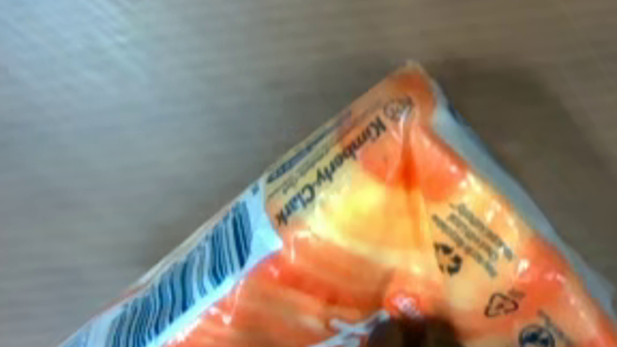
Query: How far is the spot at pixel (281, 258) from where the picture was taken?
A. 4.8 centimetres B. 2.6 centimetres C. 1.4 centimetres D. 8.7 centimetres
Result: D
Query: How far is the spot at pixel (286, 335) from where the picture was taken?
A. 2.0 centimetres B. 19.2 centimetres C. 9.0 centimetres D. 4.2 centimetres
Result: C
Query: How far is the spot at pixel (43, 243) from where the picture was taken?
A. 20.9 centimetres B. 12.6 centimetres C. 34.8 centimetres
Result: B
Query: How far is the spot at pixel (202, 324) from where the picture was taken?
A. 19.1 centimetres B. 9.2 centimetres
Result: B
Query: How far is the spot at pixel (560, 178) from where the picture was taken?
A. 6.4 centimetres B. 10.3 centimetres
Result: B
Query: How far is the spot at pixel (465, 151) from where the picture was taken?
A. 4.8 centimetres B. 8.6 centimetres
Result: B
